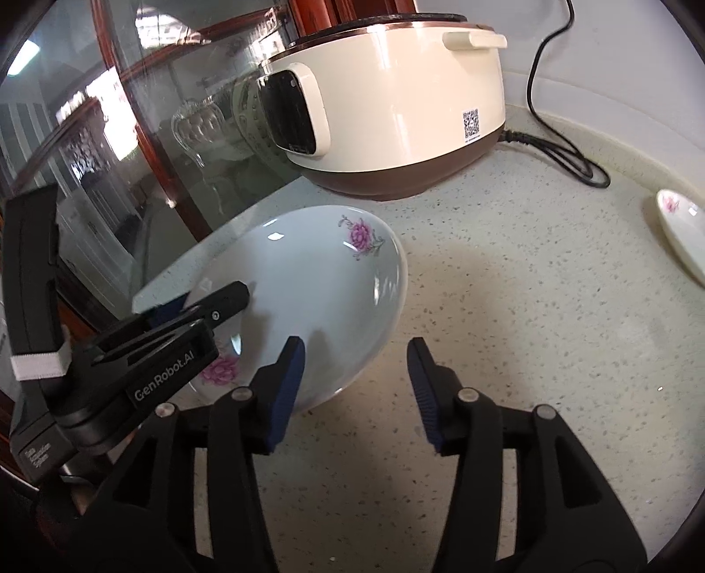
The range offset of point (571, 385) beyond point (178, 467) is 2.4 inches.
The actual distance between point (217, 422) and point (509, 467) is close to 5.2 inches.
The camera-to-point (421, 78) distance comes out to 7.0 inches.
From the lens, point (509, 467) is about 3.7 inches away.
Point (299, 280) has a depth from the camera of 7.8 inches.
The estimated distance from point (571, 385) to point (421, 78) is 9.7 inches.
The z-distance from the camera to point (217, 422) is 2.5 inches.
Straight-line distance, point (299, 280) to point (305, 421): 4.0 inches.
